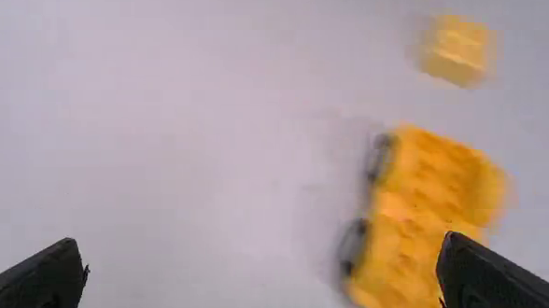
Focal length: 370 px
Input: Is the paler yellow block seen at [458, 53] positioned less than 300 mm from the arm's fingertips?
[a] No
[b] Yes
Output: [b] Yes
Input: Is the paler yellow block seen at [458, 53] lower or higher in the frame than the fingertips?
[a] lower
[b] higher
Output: [b] higher
